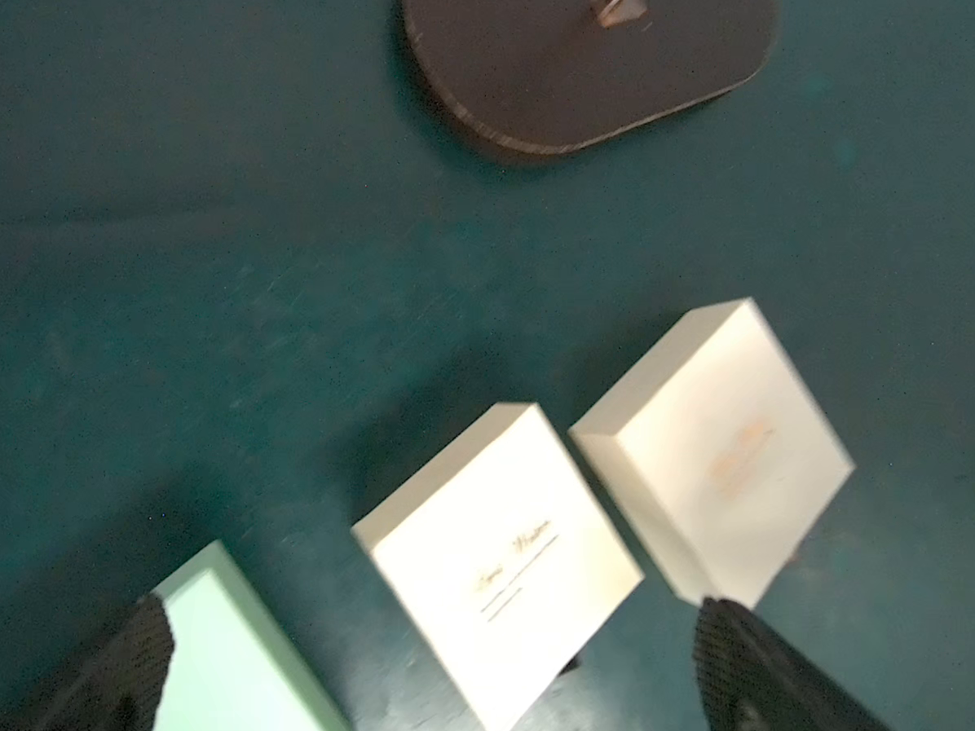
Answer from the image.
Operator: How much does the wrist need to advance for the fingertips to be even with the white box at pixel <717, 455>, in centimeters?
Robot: 12.1 cm
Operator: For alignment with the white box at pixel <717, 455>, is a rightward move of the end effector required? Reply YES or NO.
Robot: YES
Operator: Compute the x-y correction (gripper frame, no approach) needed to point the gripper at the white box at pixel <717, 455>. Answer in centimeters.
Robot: right by 11.8 cm; down by 6.2 cm
